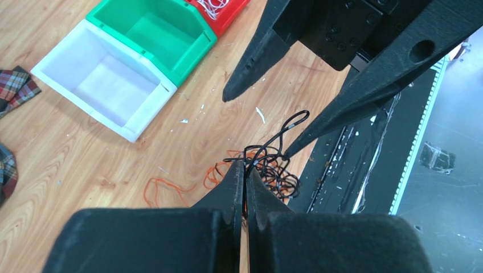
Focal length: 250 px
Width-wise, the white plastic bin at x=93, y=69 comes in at 12.0 centimetres.
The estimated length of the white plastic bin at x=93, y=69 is 18.9 centimetres.
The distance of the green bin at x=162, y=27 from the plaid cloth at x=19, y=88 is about 28.2 centimetres.
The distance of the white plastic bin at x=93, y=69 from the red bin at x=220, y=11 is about 26.3 centimetres.
